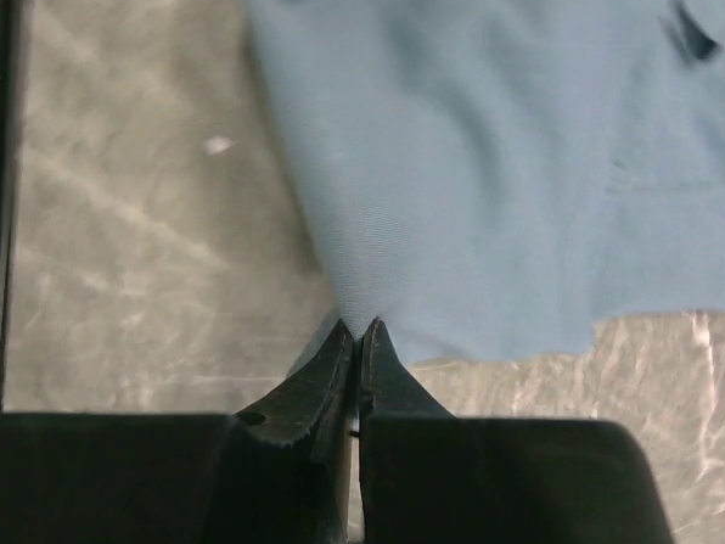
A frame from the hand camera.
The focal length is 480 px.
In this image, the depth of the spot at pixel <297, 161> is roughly 0.214 metres.
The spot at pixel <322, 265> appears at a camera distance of 0.237 metres.
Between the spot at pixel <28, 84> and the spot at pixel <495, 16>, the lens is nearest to the spot at pixel <28, 84>.
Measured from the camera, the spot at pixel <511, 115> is 0.237 metres away.
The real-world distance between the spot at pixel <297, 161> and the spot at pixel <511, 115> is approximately 0.110 metres.
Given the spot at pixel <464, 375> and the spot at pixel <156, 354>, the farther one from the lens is the spot at pixel <464, 375>.
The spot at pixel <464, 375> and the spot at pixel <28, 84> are 0.256 metres apart.
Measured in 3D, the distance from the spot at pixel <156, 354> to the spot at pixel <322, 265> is 0.091 metres.
